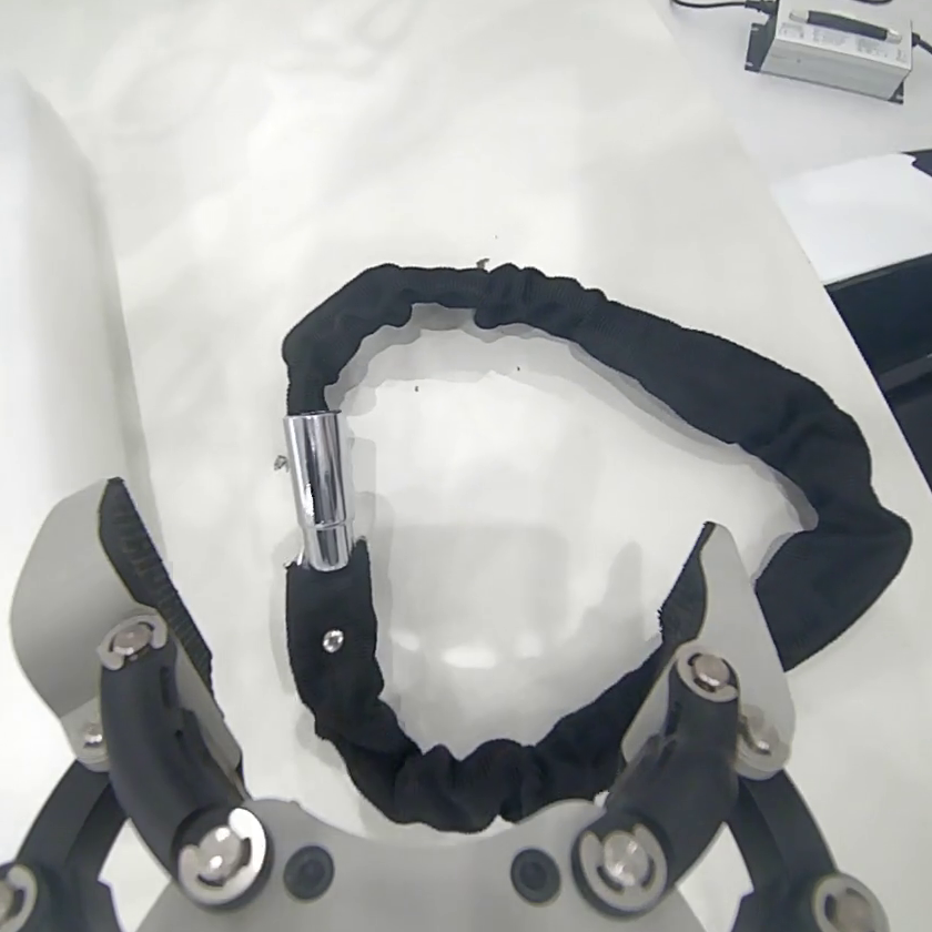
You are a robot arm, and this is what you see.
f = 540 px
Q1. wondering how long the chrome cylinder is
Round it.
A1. 5 centimeters.

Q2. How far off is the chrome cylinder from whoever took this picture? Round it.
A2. 16 centimeters.

